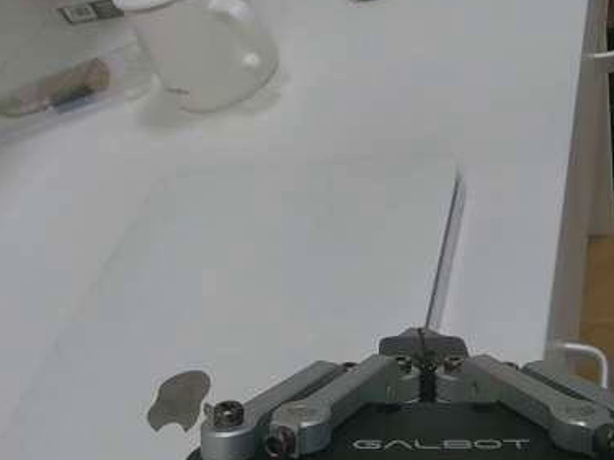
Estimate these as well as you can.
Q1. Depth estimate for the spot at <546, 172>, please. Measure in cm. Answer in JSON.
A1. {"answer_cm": 34.6}

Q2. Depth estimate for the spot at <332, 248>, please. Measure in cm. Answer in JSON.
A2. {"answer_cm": 35.6}

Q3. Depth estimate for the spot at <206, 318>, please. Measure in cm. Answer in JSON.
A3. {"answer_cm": 35.5}

